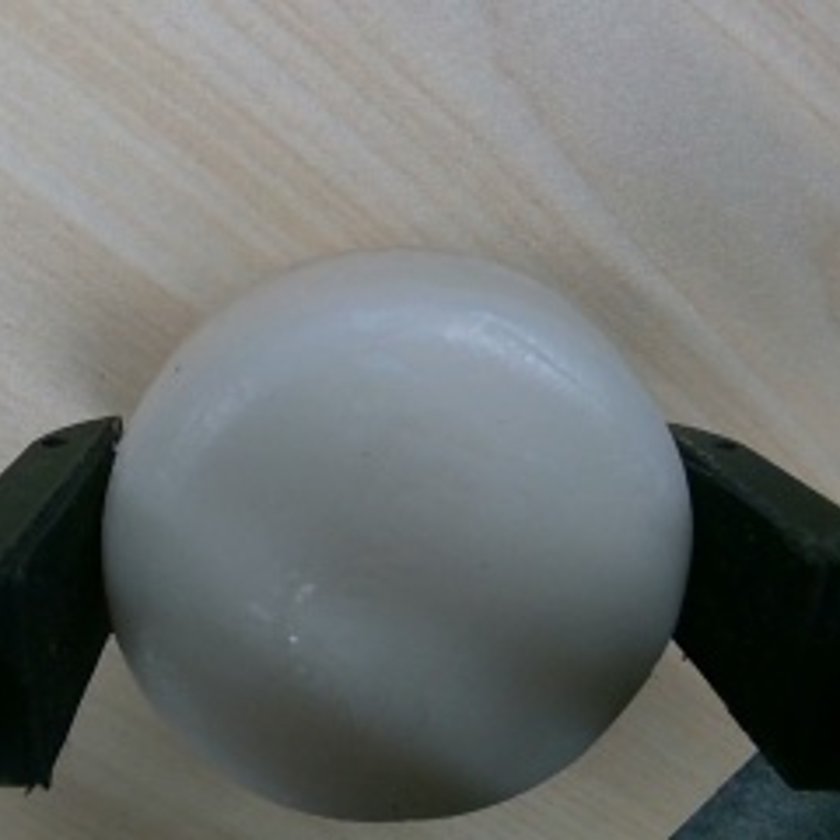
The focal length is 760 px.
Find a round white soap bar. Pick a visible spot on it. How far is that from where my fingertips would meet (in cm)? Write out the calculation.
Where the fingertips would meet: pixel (373, 478), depth ≈ 11.2 cm
Round white soap bar: pixel (400, 516), depth ≈ 7.5 cm
Ahead = object depth - fingertip depth = 7.5 - 11.2 = -3.7 cm
Right of the fingertips ≈ 0.0 cm
Down from the fingertips ≈ 0.1 cm
Distance = sqrt(ahead^2 + right^2 + down^2) = sqrt((-3.7)^2 + 0.0^2 + 0.1^2) = 3.7 cm
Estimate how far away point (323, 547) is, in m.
0.076
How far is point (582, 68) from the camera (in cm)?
10.6
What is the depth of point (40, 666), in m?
0.071
